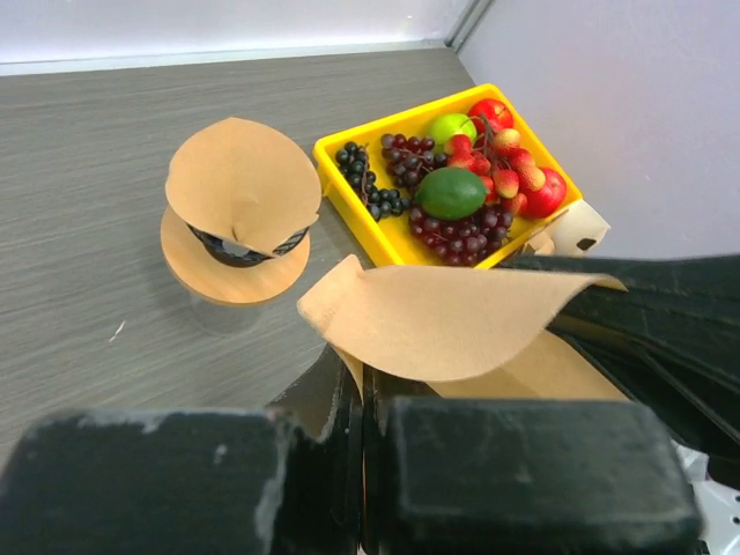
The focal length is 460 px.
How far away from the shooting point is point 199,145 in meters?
0.314

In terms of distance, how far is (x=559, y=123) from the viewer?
2.502ft

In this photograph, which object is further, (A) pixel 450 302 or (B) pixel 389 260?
(B) pixel 389 260

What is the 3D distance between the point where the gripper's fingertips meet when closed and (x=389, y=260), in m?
0.388

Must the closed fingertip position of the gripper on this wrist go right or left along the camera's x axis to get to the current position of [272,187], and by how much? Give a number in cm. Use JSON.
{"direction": "left", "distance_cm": 7.3}

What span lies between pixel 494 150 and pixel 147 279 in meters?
0.472

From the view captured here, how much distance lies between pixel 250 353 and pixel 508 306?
418 mm

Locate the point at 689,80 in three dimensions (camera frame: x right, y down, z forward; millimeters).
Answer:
(423, -265, 595)

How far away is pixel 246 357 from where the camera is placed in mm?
480

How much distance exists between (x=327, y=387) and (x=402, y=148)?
23.12 inches

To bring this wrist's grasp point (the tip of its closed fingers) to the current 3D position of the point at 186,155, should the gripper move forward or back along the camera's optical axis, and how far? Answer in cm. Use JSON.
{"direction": "forward", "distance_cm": 15.5}

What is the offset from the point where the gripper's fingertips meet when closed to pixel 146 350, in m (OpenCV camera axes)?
(-0.219, 0.052, 0.296)

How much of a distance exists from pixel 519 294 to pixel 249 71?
64.8 centimetres

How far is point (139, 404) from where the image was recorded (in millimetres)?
425

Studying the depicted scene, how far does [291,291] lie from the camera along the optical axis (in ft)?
1.738

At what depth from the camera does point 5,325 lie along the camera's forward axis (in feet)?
1.344

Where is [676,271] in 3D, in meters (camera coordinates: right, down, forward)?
(0.070, -0.002, 0.103)

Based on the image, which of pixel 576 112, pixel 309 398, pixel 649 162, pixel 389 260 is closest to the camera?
pixel 309 398

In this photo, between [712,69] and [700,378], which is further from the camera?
[712,69]

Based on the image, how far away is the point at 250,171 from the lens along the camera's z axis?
35.1cm

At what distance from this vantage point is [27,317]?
419mm

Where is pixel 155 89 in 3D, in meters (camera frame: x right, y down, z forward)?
(-0.274, -0.242, 0.571)

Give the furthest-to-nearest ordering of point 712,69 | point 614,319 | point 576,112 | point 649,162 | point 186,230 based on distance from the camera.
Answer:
point 576,112
point 649,162
point 712,69
point 186,230
point 614,319

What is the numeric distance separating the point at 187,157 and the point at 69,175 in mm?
274

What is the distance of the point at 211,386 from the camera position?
455 millimetres

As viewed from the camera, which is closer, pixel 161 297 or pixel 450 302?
pixel 450 302

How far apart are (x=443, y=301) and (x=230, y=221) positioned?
30.3cm
